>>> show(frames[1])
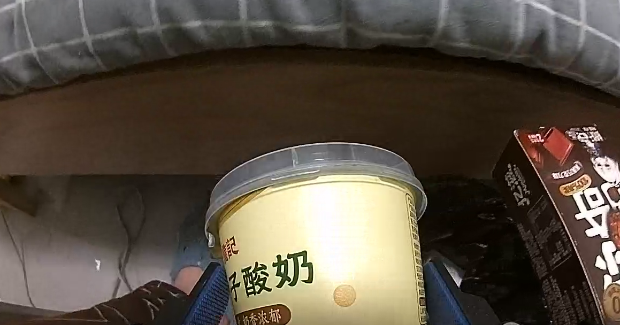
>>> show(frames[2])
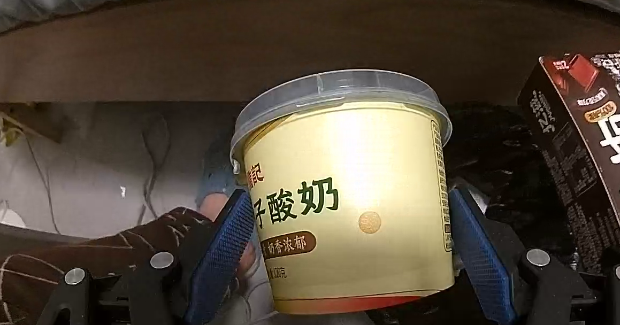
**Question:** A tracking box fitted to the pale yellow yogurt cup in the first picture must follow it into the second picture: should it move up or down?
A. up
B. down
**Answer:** A

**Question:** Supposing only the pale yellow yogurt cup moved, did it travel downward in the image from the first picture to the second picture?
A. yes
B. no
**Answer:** B

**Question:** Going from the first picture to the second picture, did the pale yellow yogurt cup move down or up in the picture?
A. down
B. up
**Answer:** B

